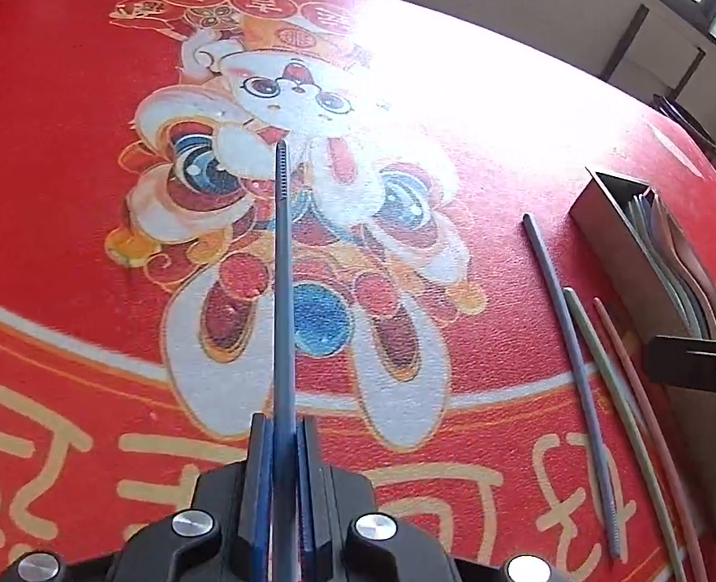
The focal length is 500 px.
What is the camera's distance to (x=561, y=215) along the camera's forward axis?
36.0 cm

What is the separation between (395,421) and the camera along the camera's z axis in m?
0.206

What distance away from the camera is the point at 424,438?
0.206 metres

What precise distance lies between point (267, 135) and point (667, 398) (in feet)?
1.019

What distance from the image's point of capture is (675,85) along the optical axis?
144.6 cm

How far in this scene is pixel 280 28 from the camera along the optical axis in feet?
1.329

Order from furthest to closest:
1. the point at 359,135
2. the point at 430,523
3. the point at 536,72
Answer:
the point at 536,72 > the point at 359,135 > the point at 430,523

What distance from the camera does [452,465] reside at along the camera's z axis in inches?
7.98

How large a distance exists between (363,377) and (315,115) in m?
0.194

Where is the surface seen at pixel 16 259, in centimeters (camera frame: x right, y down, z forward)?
(-15.2, -1.5, 18.7)

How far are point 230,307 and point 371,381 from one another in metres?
0.069

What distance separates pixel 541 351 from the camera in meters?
0.263

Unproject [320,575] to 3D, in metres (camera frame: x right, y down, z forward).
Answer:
(-0.004, 0.043, 0.068)

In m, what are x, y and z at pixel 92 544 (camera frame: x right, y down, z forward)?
(-0.086, 0.086, 0.135)

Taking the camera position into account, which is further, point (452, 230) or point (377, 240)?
point (452, 230)

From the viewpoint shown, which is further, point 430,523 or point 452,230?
point 452,230

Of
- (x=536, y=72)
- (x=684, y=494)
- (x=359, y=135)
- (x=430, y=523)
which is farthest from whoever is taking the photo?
(x=536, y=72)

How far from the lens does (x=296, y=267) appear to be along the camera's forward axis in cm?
23.9

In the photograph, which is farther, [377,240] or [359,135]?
[359,135]

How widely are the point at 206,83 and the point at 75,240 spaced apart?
0.166 meters

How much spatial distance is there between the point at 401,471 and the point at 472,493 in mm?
35

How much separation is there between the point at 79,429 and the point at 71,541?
4.3 centimetres

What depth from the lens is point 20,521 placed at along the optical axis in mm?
128
